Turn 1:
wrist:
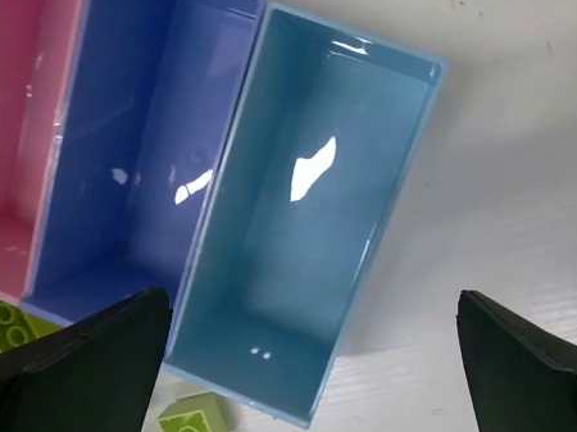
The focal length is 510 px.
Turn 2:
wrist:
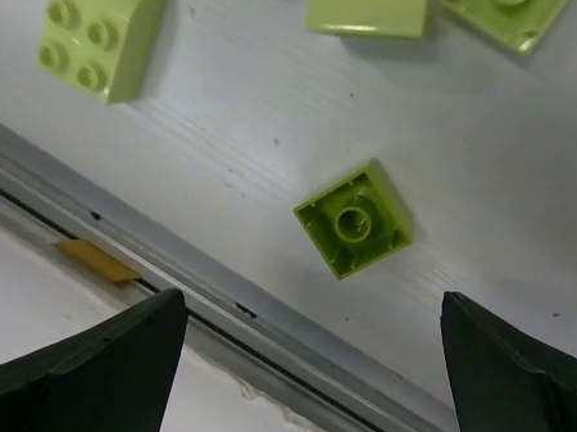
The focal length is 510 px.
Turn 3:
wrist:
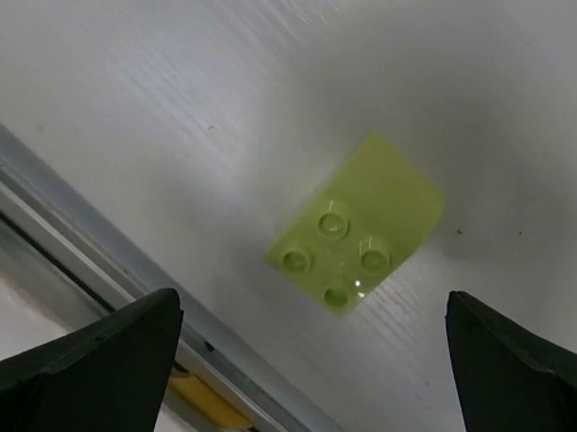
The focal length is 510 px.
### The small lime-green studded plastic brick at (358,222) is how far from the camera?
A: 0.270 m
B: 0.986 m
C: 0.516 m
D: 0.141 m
D

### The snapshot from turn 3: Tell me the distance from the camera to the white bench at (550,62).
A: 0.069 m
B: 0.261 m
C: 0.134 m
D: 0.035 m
C

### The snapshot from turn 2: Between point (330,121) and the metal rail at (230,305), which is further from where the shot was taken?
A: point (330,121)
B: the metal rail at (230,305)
B

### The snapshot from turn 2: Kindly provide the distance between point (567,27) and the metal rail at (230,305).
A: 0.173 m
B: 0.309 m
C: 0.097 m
A

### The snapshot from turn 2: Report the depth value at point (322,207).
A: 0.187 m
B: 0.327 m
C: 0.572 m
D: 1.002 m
A

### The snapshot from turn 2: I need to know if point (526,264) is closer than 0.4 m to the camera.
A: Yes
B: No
A

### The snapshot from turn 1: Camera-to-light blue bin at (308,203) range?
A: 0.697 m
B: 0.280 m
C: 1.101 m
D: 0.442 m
B

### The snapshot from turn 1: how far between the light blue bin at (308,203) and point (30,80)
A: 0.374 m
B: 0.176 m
B

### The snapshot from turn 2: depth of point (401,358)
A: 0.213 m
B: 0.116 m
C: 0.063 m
A

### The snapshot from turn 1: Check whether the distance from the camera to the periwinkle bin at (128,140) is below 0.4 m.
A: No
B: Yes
B

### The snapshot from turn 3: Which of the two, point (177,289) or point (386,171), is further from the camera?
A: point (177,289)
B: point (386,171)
A

